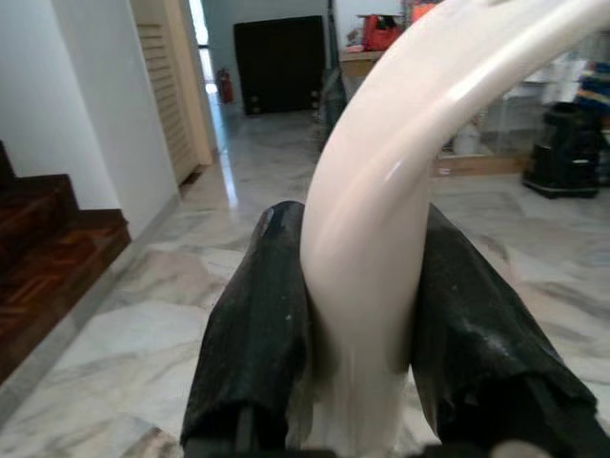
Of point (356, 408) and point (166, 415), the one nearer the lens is point (356, 408).
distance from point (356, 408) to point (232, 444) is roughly 26 mm
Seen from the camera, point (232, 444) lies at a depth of 61 mm.
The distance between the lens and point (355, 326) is 62 mm.
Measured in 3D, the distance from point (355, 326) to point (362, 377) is 13 mm.
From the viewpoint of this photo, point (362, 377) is 69 mm away.
